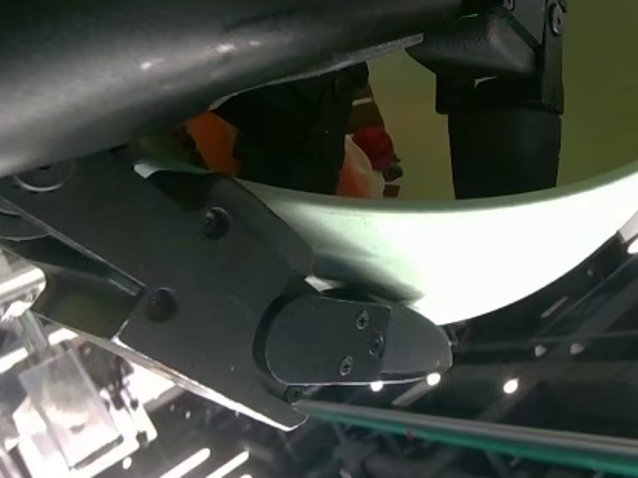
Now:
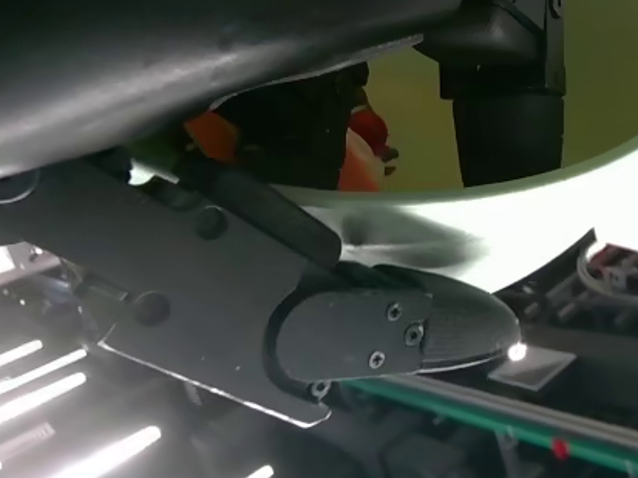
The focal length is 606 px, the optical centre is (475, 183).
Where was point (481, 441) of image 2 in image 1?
out of view
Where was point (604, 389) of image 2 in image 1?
out of view
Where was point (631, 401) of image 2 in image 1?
out of view
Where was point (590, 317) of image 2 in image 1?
out of view
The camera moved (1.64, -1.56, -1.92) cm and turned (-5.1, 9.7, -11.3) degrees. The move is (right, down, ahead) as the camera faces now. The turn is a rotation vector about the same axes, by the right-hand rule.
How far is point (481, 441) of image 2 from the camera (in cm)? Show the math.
Match in image 1: out of view, so can't triangulate
Depth by eye ≈ 466.2 cm
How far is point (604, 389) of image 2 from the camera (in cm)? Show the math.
Match in image 1: out of view, so can't triangulate
Depth by eye ≈ 460.1 cm
